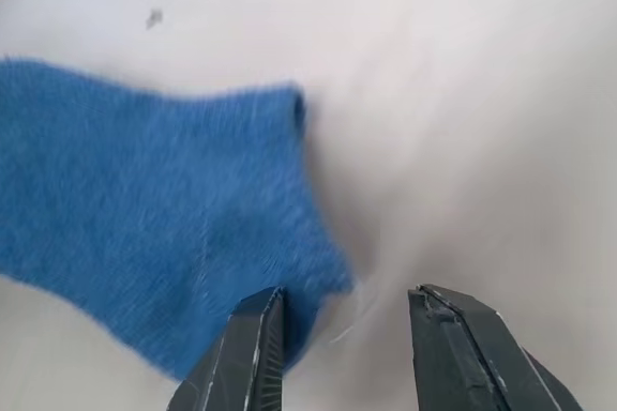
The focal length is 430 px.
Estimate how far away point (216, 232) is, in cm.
10.5
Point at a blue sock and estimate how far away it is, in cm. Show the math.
Pixel: (131, 214)
Edge pixels: (141, 356), (167, 96)
Size in the image = sqrt((167 - 141)^2 + (356 - 96)^2) = 261 px
Actual size: about 7.3 cm
Depth = focal length * actual size / size in the image = 430 * 7.3 / 261 = 12.0 cm
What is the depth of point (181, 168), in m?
0.113
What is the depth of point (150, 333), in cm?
10.7
